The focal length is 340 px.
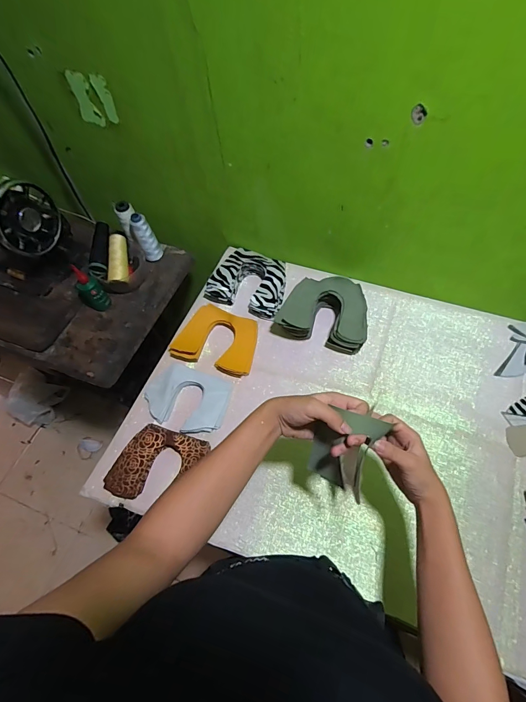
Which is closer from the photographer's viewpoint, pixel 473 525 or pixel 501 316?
pixel 473 525

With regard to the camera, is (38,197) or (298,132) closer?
(298,132)

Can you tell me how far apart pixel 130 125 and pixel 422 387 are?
2.548 ft

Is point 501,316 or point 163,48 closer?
point 163,48

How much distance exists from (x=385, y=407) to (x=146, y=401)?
453mm

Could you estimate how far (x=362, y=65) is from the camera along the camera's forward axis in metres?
0.483

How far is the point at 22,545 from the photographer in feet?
4.241

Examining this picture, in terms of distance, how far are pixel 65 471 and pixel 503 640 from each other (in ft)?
4.874

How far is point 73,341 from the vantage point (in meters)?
0.780

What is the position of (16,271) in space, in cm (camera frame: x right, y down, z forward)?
(-56.6, -17.7, 85.1)

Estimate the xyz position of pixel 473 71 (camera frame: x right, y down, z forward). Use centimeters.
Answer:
(26.1, -34.0, 43.9)

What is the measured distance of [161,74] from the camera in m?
0.634

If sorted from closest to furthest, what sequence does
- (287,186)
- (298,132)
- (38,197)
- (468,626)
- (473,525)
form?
1. (468,626)
2. (473,525)
3. (298,132)
4. (287,186)
5. (38,197)

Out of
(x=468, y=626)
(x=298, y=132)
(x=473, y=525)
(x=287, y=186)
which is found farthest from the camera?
(x=287, y=186)

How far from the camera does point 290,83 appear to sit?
1.769 feet

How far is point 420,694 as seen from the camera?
201 mm

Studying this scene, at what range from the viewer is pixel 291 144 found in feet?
1.995

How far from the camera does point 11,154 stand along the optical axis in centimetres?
94.3

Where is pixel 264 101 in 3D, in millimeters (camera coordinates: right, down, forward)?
(5, -388, 577)

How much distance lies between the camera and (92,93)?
0.704 meters

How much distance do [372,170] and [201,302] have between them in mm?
421

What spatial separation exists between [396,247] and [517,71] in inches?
11.59

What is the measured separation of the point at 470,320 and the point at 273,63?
1.877ft
